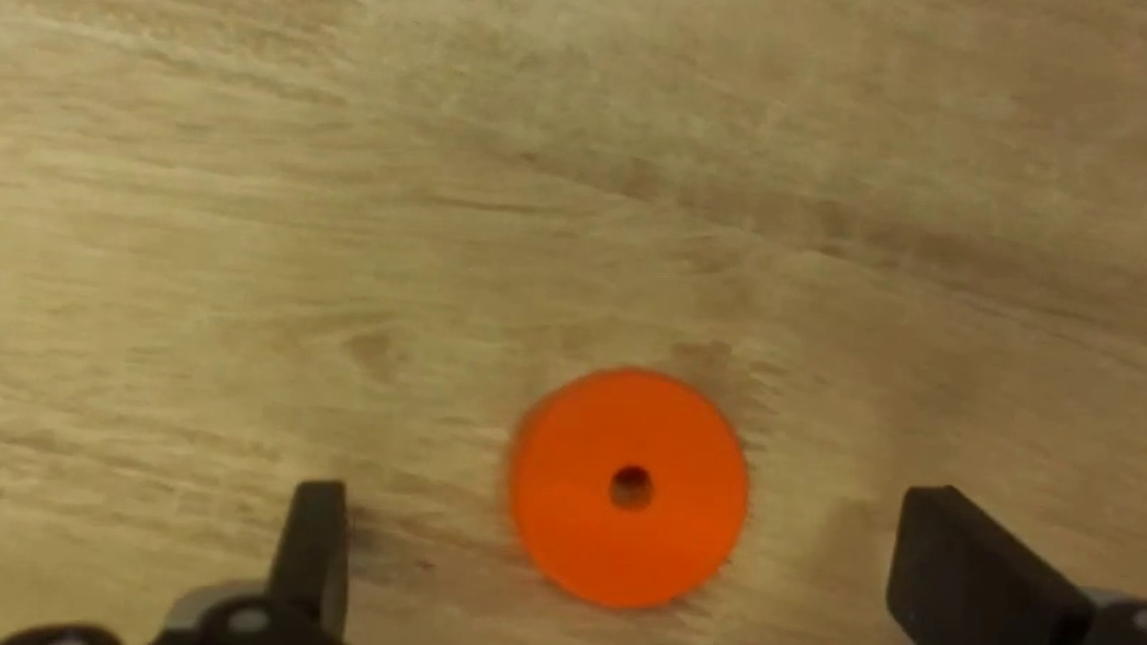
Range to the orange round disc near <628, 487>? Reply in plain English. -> Roughly 164 mm.
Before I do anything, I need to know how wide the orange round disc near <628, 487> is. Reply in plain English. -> That'd be about 37 mm.
